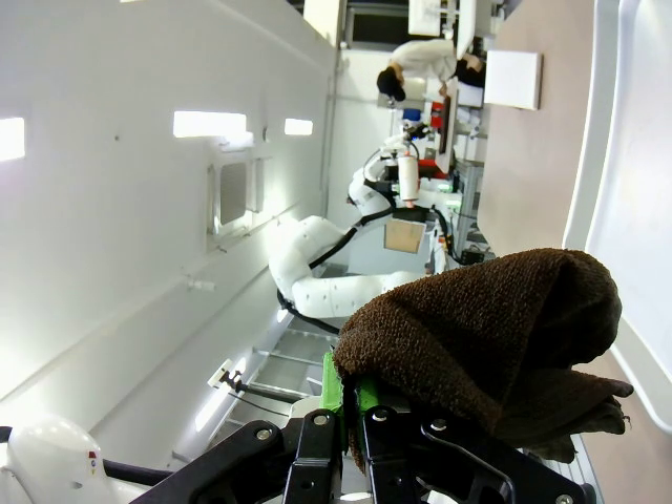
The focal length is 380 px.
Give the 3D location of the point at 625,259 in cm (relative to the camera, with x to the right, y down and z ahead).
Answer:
(27.3, 0.1, 28.7)

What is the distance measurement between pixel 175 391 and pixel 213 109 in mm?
2175

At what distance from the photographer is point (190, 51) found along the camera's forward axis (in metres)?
2.249

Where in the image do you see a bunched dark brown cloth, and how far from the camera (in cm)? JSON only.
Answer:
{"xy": [495, 327], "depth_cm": 11.2}

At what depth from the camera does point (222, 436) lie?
125.41 inches

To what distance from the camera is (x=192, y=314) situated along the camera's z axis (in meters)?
2.818

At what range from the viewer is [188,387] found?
283.7 centimetres

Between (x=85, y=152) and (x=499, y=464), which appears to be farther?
(x=85, y=152)

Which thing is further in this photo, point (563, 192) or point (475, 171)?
point (475, 171)

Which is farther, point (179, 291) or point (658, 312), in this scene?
point (179, 291)

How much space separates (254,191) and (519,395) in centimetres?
360.6

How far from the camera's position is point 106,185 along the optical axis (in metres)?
1.799

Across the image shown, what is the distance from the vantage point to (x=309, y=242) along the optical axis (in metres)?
1.067

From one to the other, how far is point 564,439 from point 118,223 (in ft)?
7.401

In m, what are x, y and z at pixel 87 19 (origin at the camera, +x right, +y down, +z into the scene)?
(-1.231, -1.194, 1.353)

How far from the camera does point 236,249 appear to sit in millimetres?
3420

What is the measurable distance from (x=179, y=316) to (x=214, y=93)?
1701mm

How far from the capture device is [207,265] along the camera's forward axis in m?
2.950
